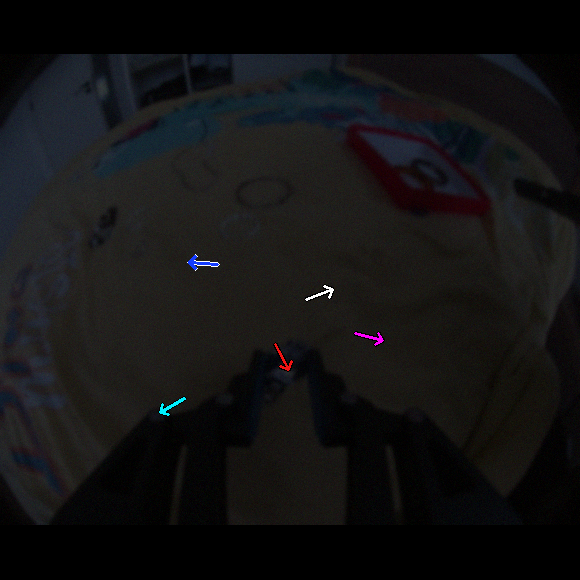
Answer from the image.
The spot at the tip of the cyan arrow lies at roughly 6 centimetres from the camera.
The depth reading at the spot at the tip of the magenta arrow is 15 centimetres.
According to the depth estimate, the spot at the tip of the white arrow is 18 centimetres from the camera.
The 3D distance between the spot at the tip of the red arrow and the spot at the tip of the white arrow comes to 9 centimetres.
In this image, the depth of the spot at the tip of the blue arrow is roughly 19 centimetres.
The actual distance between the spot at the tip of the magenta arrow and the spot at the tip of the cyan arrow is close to 15 centimetres.
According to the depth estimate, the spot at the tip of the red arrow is 11 centimetres from the camera.
